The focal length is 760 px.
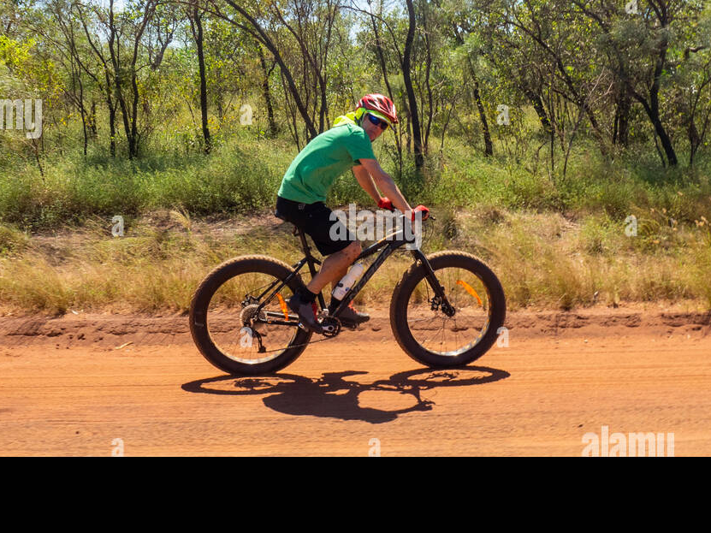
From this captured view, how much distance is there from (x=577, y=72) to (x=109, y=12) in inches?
367

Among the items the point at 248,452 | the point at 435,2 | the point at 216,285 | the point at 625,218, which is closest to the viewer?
the point at 248,452

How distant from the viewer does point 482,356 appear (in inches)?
241

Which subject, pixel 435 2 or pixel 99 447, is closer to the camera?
pixel 99 447

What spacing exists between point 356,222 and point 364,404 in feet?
19.0

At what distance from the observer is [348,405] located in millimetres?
5108

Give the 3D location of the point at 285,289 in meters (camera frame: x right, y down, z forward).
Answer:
(-0.52, 0.17, 5.71)

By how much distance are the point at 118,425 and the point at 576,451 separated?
277 centimetres

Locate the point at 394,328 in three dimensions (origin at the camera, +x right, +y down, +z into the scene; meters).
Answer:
(0.30, 0.47, 5.70)

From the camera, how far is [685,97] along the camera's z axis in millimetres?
14123

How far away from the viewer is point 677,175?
40.9ft

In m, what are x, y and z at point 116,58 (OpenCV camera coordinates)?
(-4.95, -4.32, 16.00)

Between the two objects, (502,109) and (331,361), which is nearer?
(331,361)

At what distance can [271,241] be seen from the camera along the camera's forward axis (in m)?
9.99

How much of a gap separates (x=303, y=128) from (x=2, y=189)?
7.54 meters

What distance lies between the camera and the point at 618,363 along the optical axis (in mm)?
6029

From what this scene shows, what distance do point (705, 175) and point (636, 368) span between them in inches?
308

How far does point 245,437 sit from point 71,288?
407 centimetres

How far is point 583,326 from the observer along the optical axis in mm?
7133

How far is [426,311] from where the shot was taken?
6.17 metres

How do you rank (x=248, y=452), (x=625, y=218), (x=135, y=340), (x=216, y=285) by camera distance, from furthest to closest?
(x=625, y=218) → (x=135, y=340) → (x=216, y=285) → (x=248, y=452)

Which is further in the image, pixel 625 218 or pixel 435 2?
pixel 435 2

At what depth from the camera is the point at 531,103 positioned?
15496 millimetres
